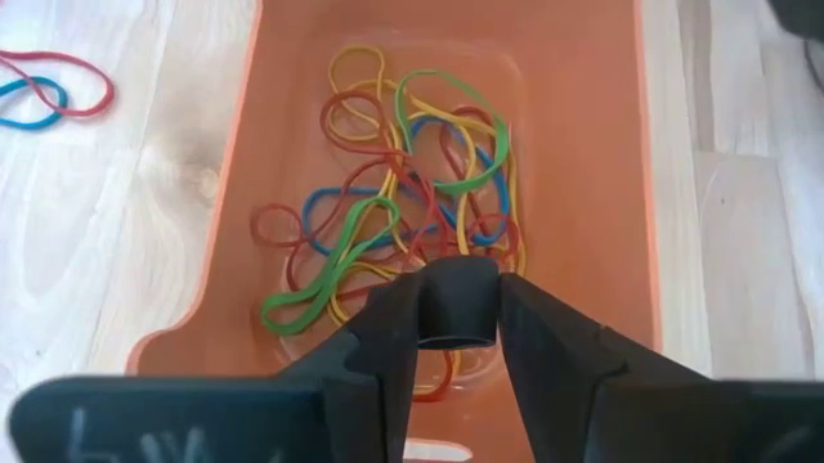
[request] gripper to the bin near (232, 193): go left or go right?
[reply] Left
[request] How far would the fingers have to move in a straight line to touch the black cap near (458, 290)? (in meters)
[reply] 0.011 m
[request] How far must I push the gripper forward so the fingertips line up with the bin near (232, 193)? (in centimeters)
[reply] 5.3 cm
